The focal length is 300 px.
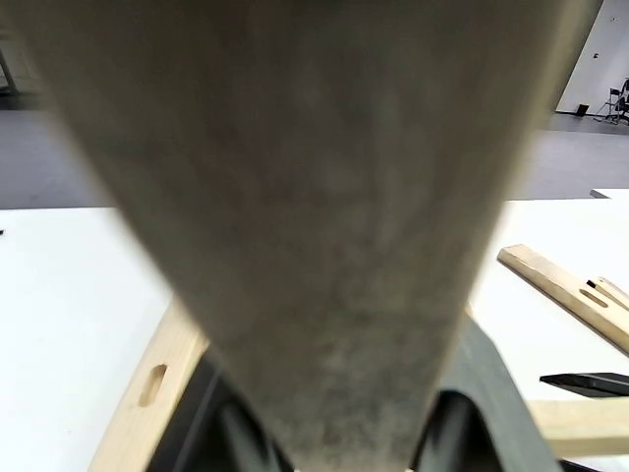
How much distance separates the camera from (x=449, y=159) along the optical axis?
3.7 cm

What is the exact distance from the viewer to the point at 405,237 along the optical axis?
4.1cm

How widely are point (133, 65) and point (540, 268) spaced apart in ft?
1.491

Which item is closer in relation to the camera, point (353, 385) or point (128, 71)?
point (128, 71)

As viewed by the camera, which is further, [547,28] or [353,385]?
[353,385]

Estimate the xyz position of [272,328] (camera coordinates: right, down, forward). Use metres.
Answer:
(-0.009, 0.013, 0.048)

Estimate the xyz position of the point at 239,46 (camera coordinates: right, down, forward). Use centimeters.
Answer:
(-0.9, -2.2, 3.3)

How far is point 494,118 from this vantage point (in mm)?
35

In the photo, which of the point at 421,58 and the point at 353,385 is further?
the point at 353,385

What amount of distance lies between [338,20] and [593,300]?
443 millimetres

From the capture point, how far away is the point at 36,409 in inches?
8.33

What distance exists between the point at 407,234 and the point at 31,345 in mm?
345

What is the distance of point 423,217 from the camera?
0.132ft

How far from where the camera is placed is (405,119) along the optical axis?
0.035m

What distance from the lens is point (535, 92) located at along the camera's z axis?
0.111ft

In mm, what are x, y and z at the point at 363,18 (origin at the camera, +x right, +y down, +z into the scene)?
(4, -25, 32)

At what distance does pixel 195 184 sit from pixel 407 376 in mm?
46

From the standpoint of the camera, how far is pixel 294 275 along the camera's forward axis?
0.141 feet

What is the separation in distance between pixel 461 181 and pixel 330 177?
0.017 meters

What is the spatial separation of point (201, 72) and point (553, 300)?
0.444 metres

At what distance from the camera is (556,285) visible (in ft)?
1.172
